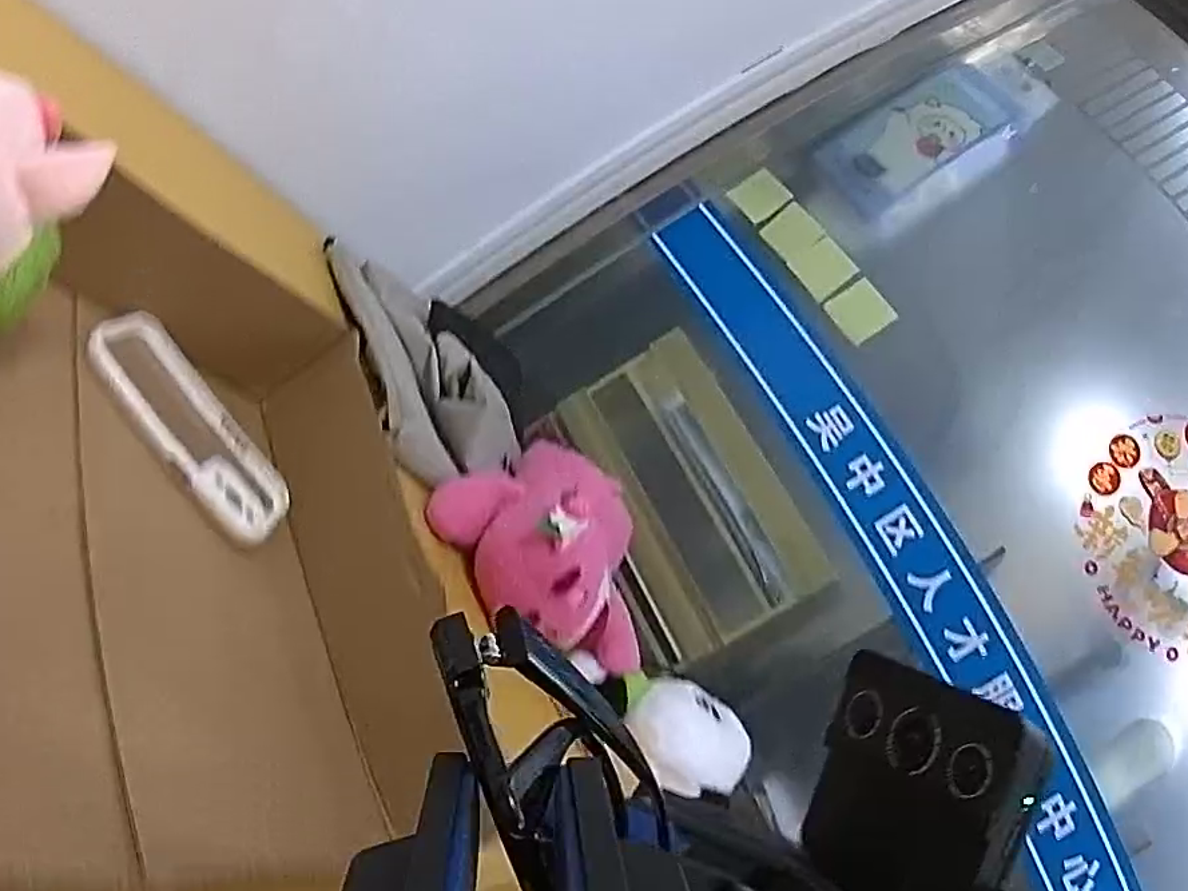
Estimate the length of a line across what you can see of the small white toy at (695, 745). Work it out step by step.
Real size ~ 12.5 cm
Edge pixels: (657, 676), (724, 795)
Size in the image = sqrt((724 - 657)**2 + (795 - 676)**2) = 137 px
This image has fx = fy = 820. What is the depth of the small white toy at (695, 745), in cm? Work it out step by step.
Depth = focal length * real size / size in the image = 820 * 12.5 / 137 = 74.8 cm
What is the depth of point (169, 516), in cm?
38.9
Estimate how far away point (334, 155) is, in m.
0.86
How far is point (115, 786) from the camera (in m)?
0.27
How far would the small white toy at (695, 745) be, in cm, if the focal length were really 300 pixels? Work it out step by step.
Depth = focal length * real size / size in the image = 300 * 12.5 / 137 = 27.4 cm
